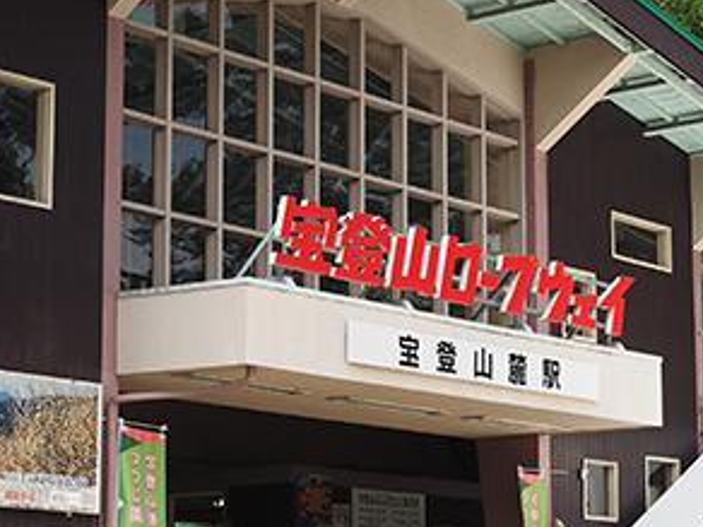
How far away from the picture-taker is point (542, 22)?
1866 centimetres

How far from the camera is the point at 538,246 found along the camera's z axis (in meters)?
19.1

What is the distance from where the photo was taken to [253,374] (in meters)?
14.0

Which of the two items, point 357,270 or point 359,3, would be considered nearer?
point 357,270

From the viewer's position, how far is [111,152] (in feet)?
48.9

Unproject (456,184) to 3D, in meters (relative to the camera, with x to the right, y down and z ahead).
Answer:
(1.09, -0.83, 18.72)

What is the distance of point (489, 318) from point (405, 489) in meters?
4.94

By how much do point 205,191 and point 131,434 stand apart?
2.42 meters

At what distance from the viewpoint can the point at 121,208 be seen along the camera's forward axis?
1505 cm

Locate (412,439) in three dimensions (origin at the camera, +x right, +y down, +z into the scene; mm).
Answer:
(757, 2165, 22027)

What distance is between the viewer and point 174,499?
22456 mm

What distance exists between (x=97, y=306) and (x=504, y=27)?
6.32m

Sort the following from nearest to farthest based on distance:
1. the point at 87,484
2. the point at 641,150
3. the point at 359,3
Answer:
the point at 87,484 < the point at 359,3 < the point at 641,150

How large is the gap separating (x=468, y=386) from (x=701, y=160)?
23.9ft

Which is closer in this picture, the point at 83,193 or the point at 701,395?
the point at 83,193

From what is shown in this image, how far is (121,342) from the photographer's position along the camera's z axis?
14697 mm

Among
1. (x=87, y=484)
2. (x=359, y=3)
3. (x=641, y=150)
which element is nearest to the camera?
(x=87, y=484)

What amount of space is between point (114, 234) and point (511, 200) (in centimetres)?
575

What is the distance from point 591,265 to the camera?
19.9 metres

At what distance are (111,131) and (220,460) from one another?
687 cm

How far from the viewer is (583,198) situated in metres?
20.0

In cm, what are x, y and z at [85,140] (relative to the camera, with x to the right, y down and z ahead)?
(-217, -100, 1474)

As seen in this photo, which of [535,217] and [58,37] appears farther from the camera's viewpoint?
[535,217]
